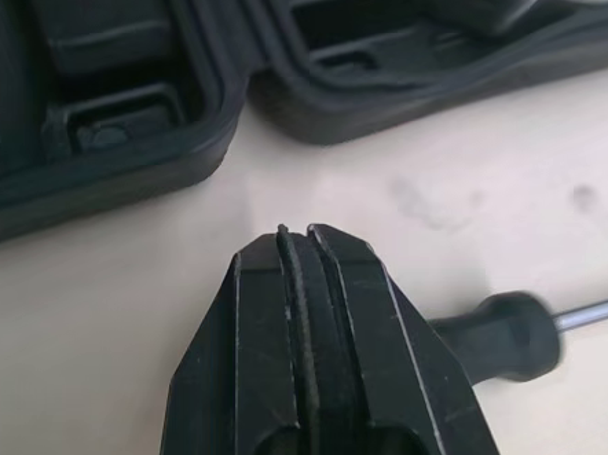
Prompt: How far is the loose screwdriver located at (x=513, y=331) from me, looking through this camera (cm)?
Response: 12.3

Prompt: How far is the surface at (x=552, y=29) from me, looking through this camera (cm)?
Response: 13.8

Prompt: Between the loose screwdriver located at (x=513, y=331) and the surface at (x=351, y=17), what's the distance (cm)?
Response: 8.5

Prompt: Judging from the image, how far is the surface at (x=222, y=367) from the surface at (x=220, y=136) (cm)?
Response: 6.1

